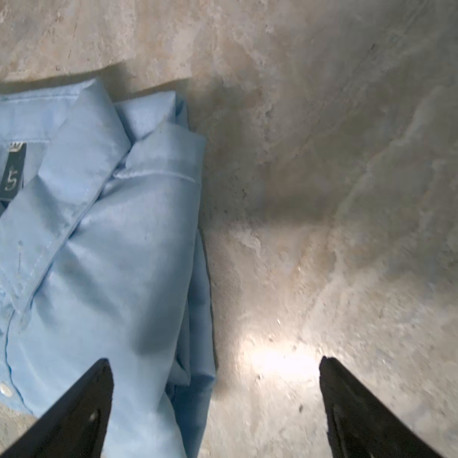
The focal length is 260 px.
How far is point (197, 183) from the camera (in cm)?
11.9
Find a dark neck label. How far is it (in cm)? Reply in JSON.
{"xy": [12, 174], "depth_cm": 17.7}
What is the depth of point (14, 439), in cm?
26.3
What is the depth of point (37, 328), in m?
0.135
